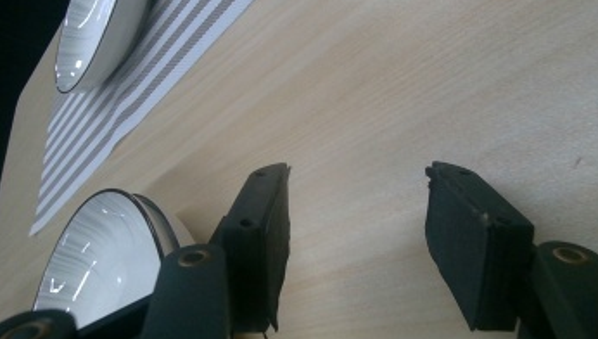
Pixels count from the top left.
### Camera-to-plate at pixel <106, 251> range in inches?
9.2

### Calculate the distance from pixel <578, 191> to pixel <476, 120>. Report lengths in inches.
1.4

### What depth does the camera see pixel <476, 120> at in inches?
4.5

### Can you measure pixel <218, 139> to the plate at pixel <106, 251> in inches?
3.9

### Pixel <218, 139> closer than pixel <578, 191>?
no

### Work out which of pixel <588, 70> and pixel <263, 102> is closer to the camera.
pixel <588, 70>

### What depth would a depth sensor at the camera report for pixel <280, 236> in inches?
3.6

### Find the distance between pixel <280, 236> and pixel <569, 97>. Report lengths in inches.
3.4

